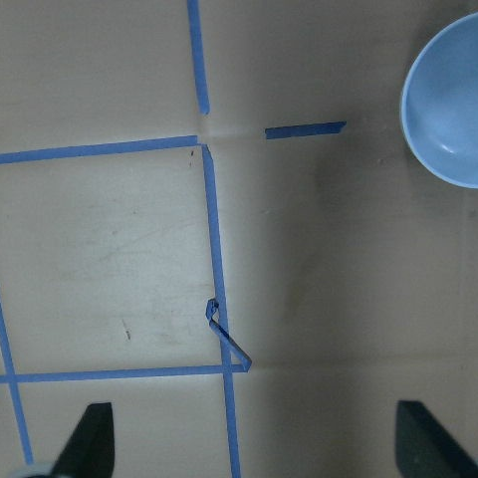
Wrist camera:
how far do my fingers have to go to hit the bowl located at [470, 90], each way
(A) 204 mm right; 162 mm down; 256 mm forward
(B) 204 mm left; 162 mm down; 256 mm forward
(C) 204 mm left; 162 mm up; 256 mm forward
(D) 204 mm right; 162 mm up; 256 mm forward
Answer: D
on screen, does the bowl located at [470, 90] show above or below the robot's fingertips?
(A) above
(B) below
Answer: A
